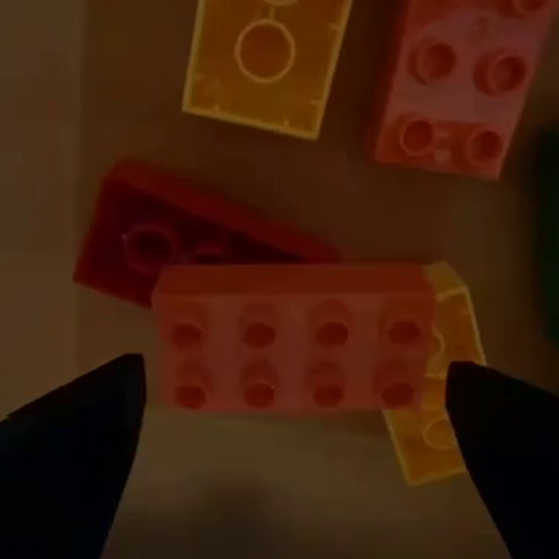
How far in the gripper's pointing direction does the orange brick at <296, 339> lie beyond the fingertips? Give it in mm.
9

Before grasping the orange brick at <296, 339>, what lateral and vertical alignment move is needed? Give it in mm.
1 left, 3 up

